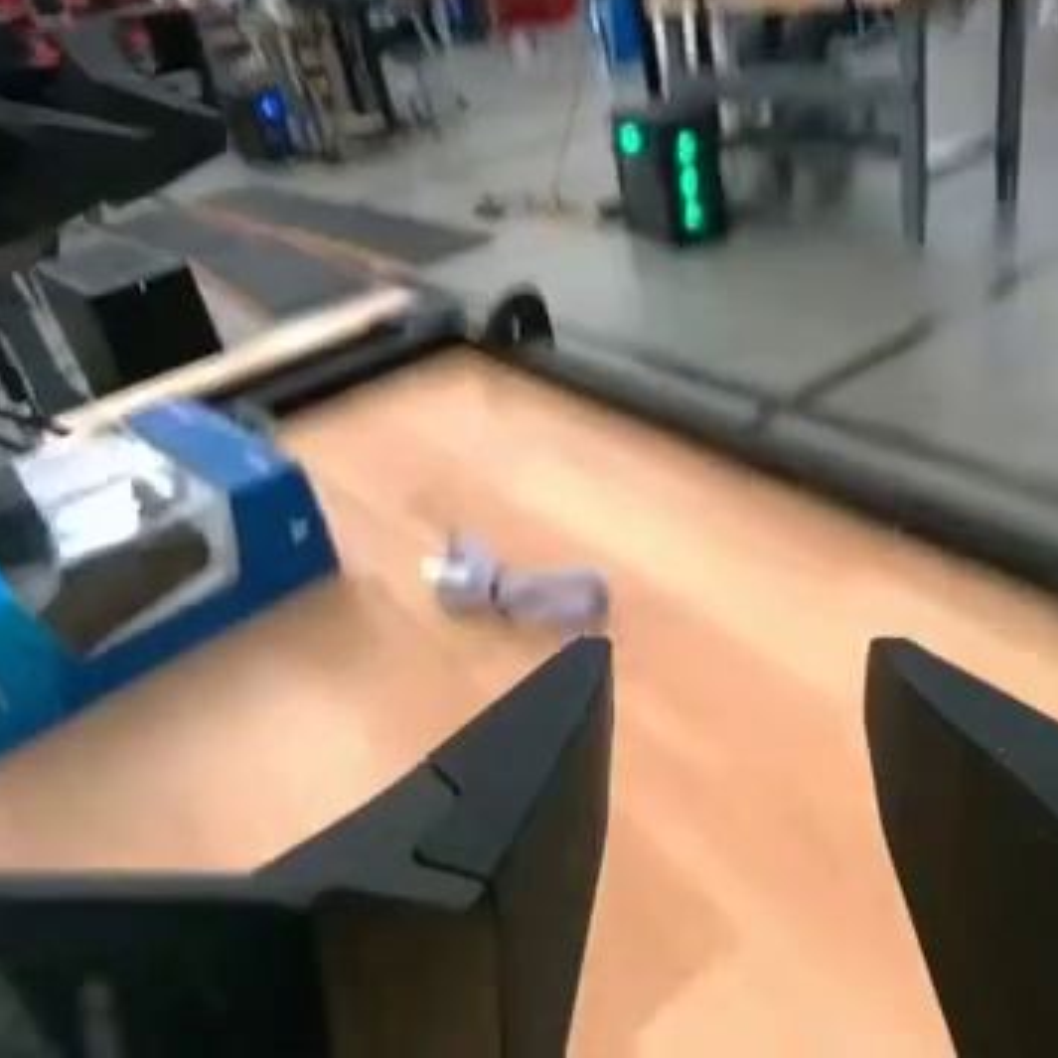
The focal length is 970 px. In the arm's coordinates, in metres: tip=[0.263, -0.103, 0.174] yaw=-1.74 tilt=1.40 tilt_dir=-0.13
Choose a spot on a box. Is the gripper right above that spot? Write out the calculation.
Box: at (93, 567)
Where the gripper would land: below the image
Offset right in the image ≈ -0.291 m
Offset up in the image ≈ 0.279 m
Image right, in the arm's axes = (cos(yaw), sin(yaw)) = (cos(-1.74), sin(-1.74)) = (-0.168, -0.986)
Image up, in the arm's axes = (-sin(yaw), cos(yaw)) = (0.986, -0.168)
Move = offset right · image right + offset up · image up = -0.291 · (-0.168, -0.986) + 0.279 · (0.986, -0.168) = (0.324, 0.240) m
Goal = tip + move = (0.263, -0.103) + (0.324, 0.240) = (0.587, 0.137) m
Length of the move = √(0.324² + 0.240²) = 0.403 m
Lined up (within 0.02 m)? 0.403 ≥ 0.02, so no
